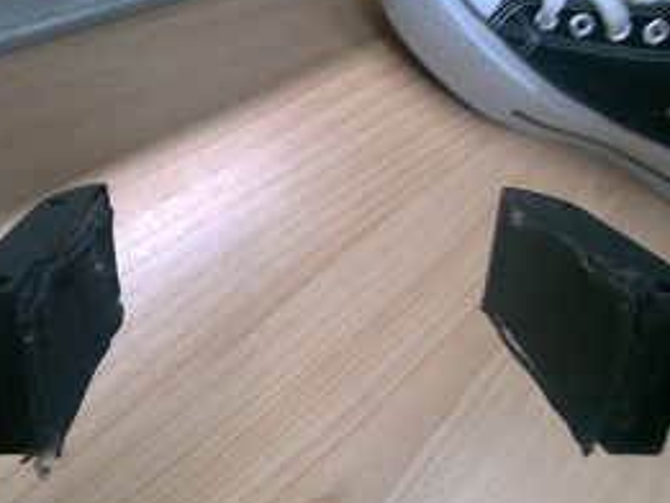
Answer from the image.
| the sneaker at (627, 65) z-depth (centimetres) | 26.5 |
| distance from camera to pixel (329, 34) (centimetres) | 26.6 |
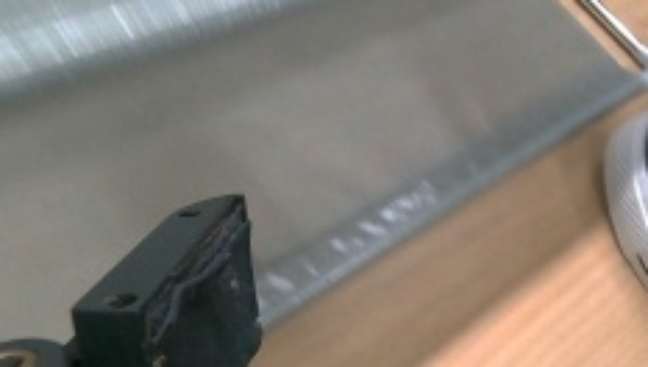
| pixel (68, 265) z-depth (centimetres) | 28.2 |
| distance from camera to pixel (340, 37) (centimetres) | 38.4 |
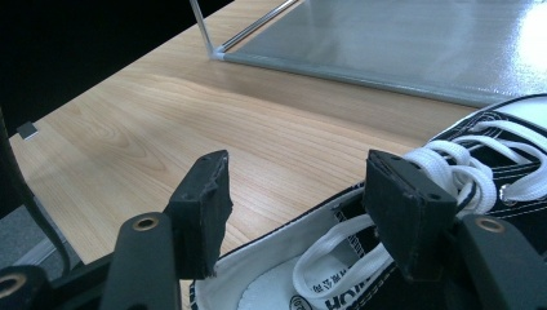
| pixel (216, 103) z-depth (centimetres) | 34.2 |
| distance from camera to pixel (466, 123) (centimetres) | 18.5 |
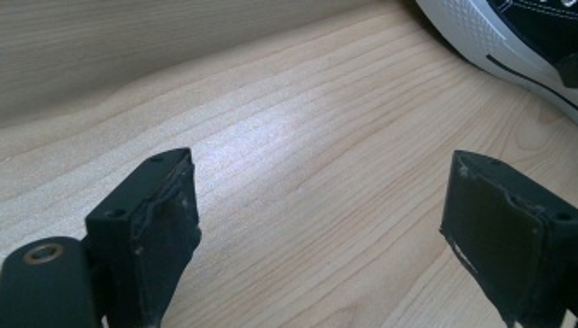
| pixel (368, 164) z-depth (centimetres) | 18.6 |
| distance from camera to the light wooden tabletop at (295, 145) (centimetres) | 17.5 |
